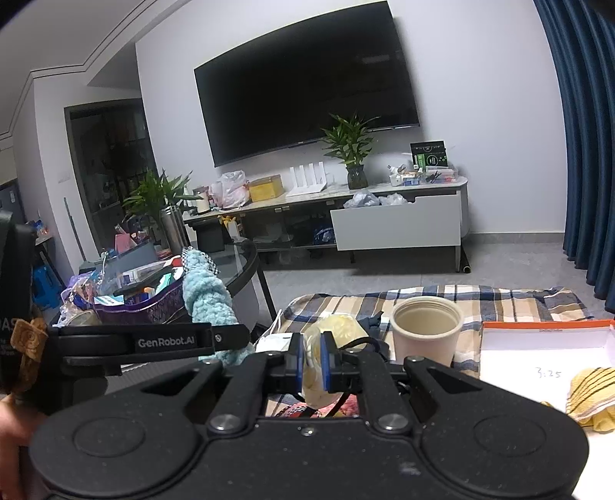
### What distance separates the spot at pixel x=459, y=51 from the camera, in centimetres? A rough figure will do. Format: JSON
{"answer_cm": 112}

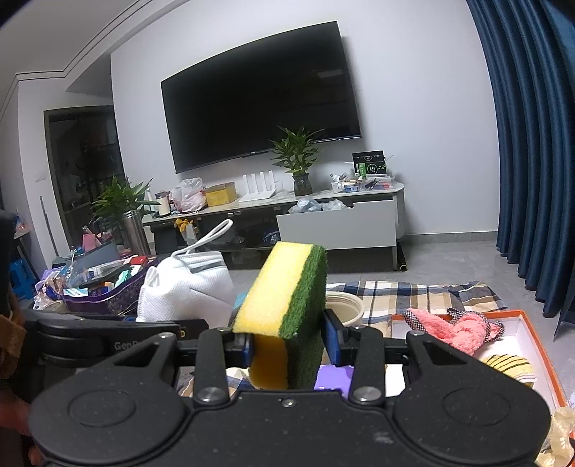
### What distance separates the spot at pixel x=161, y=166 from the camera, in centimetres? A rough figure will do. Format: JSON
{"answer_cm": 221}

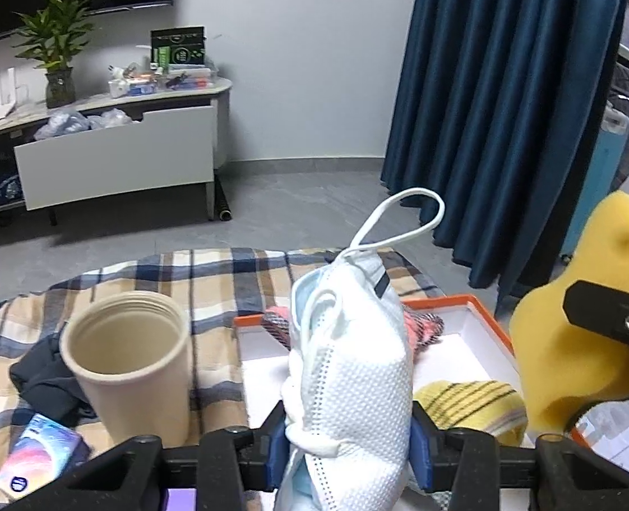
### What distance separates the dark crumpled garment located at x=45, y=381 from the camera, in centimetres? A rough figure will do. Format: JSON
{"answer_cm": 23}

